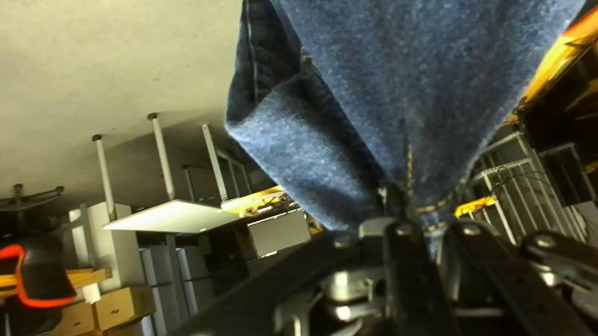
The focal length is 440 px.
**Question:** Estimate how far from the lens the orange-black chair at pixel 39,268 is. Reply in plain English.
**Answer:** Close to 4.28 m.

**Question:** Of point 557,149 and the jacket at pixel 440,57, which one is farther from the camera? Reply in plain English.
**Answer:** Point 557,149 lies farther out.

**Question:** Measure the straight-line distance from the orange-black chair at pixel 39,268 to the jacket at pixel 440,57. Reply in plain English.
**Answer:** roughly 4.88 m

